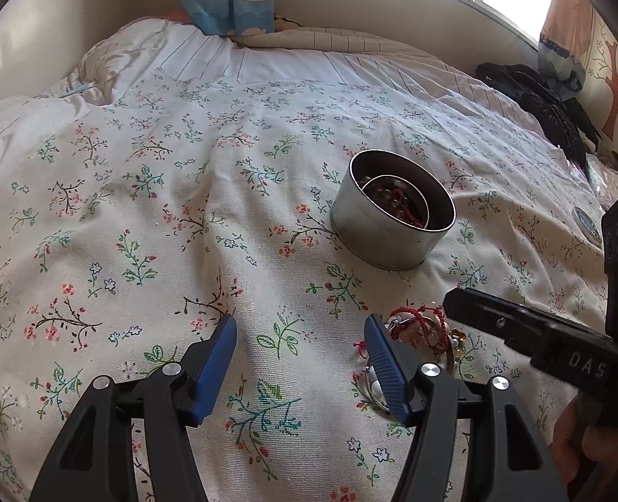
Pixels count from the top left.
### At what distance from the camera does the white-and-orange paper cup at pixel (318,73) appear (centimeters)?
not in this picture

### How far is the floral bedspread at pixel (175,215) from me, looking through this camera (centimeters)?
21.2 centimeters

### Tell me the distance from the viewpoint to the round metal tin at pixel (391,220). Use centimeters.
16.4 centimeters

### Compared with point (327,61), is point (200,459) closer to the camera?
yes

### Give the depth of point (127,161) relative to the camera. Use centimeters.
20.7 centimeters

